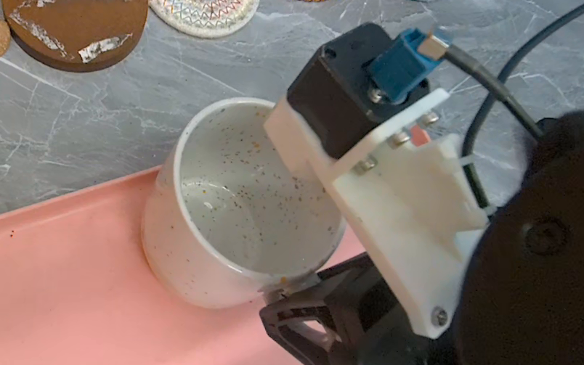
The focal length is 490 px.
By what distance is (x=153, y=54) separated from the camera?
1.179ft

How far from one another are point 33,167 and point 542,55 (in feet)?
1.533

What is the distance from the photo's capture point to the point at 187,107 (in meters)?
0.356

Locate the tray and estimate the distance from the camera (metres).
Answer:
(57, 361), 0.253 metres

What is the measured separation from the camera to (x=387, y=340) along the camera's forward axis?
0.177m

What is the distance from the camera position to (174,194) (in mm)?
223

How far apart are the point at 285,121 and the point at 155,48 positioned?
8.34 inches

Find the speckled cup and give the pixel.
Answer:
(229, 210)

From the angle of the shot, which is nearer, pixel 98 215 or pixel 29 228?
pixel 29 228

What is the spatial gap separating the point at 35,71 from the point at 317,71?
9.03 inches

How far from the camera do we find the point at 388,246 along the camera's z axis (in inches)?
7.06

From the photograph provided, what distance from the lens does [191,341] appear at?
0.294 m

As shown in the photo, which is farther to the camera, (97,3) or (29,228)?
(97,3)

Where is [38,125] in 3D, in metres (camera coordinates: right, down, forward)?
(-0.169, -0.037, 0.298)

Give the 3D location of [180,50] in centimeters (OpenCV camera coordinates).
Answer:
(-8.6, -9.6, 37.2)

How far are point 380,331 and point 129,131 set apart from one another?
21.9 cm

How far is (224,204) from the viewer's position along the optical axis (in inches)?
12.58

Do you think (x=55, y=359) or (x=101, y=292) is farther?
(x=101, y=292)

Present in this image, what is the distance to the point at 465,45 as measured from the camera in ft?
1.661
